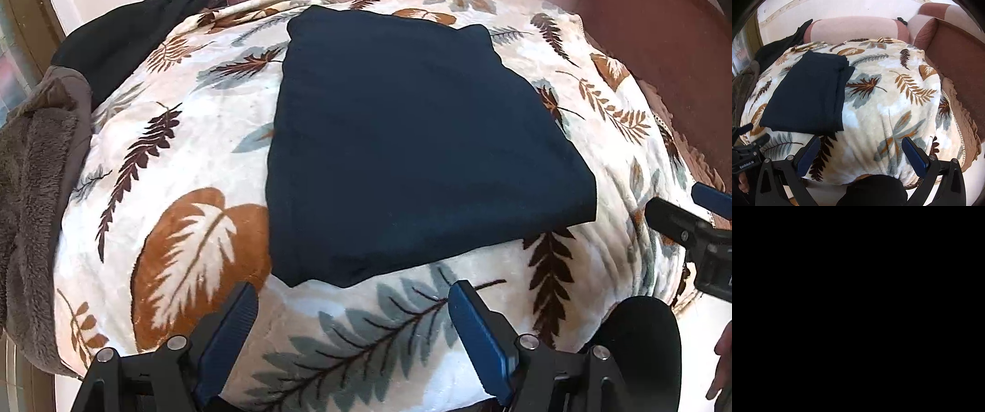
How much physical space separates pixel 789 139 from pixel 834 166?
132mm

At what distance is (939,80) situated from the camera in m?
0.297

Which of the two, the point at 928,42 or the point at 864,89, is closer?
the point at 864,89

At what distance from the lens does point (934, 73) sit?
1.040 feet

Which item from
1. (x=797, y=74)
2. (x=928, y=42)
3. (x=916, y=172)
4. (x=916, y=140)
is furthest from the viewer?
(x=928, y=42)

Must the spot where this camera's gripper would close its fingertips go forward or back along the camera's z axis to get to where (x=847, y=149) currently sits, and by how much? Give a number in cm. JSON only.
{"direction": "forward", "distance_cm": 6.9}

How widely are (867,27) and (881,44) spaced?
0.162 metres

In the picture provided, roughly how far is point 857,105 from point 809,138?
147 mm

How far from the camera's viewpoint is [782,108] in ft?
0.602

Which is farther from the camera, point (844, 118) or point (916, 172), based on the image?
point (844, 118)

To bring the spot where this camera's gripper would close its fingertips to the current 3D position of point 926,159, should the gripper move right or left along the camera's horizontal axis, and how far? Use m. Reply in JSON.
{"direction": "right", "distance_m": 0.056}

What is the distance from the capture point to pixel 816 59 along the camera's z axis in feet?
0.940

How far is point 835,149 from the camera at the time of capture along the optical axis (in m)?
0.196

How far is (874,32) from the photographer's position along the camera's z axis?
1.642ft

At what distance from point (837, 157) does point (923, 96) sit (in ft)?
1.000

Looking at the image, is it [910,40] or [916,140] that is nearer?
[916,140]

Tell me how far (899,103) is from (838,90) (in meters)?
0.167

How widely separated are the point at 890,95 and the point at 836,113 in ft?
0.530

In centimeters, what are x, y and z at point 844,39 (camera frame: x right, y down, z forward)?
(-10.5, -46.5, 54.3)

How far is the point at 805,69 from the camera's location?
25.8cm

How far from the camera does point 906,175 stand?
0.171 meters

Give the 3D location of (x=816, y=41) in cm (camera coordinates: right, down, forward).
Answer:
(-30.9, -47.1, 53.4)

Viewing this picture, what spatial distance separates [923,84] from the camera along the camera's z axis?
0.299m

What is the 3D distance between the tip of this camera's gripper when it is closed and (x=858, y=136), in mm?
87

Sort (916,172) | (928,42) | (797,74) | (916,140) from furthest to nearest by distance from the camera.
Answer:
(928,42), (797,74), (916,140), (916,172)

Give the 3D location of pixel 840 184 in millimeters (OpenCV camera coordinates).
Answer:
(-50, 201, 188)

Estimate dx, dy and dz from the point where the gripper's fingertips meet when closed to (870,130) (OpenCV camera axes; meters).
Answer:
(0.023, 0.016, 0.089)
